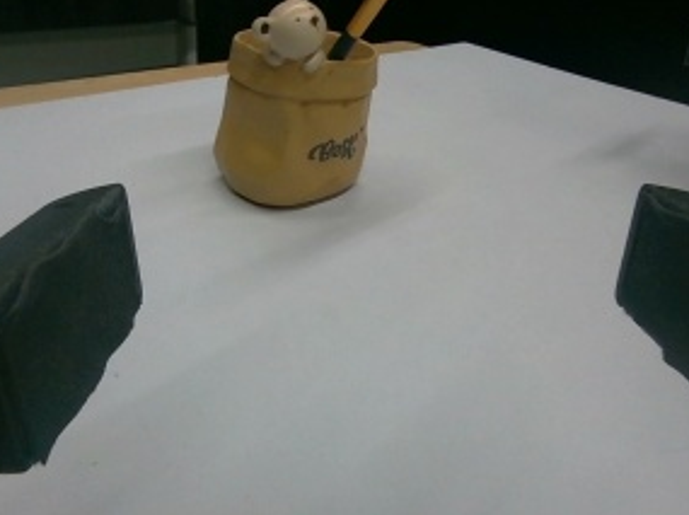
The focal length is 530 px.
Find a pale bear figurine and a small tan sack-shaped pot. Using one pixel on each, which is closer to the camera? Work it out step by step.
Pale bear figurine: pixel (293, 27), depth ≈ 22.5 cm
Small tan sack-shaped pot: pixel (288, 148), depth ≈ 26.0 cm
Depths: 22.5 < 26.0
Answer: pale bear figurine
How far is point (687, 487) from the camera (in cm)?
16.4
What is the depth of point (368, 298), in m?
0.226
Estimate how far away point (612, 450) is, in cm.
17.3
